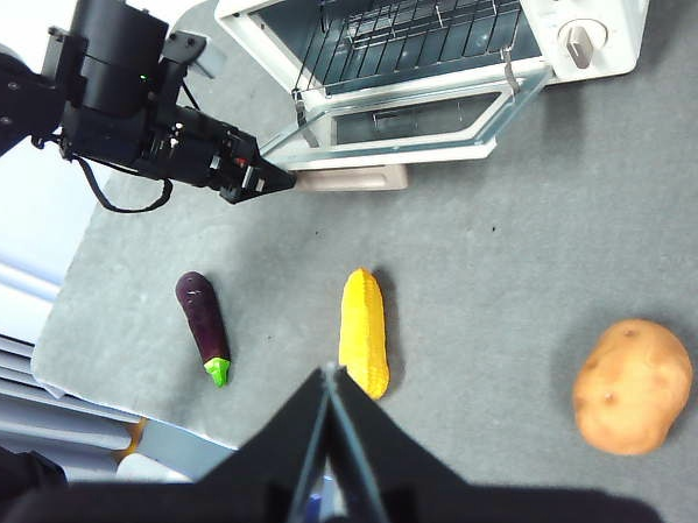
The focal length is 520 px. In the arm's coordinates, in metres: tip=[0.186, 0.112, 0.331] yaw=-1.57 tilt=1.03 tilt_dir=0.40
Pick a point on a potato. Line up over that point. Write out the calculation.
Potato: at (632, 387)
Going straight down, the gripper lands at: (580, 517)
Offset right in the picture ≈ 0.056 m
Offset up in the picture ≈ 0.066 m
Picture right, in the arm's axes = (cos(yaw), sin(yaw)) = (cos(-1.57), sin(-1.57)) = (0.001, -1.000)
Picture up, in the arm's axes = (-sin(yaw), cos(yaw)) = (1.000, 0.001)
Move = offset right × picture right + offset up × picture up = 0.056 × (0.001, -1.000) + 0.066 × (1.000, 0.001) = (0.066, -0.056) m
New position = tip + move = (0.186, 0.112) + (0.066, -0.056) = (0.252, 0.056) m
Distance to move = √(0.066² + (-0.056)²) = 0.087 m
Already lined up (within 0.02 m)? 0.087 ≥ 0.02, so no
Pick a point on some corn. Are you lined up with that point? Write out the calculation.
Corn: at (362, 355)
Going straight down, the gripper lands at: (580, 517)
Offset right in the picture ≈ -0.148 m
Offset up in the picture ≈ 0.136 m
Picture right, in the arm's axes = (cos(yaw), sin(yaw)) = (cos(-1.57), sin(-1.57)) = (0.001, -1.000)
Picture up, in the arm's axes = (-sin(yaw), cos(yaw)) = (1.000, 0.001)
Move = offset right × picture right + offset up × picture up = -0.148 × (0.001, -1.000) + 0.136 × (1.000, 0.001) = (0.136, 0.148) m
New position = tip + move = (0.186, 0.112) + (0.136, 0.148) = (0.322, 0.260) m
Distance to move = √(0.136² + 0.148²) = 0.201 m
Lined up (within 0.02 m)? 0.201 ≥ 0.02, so no
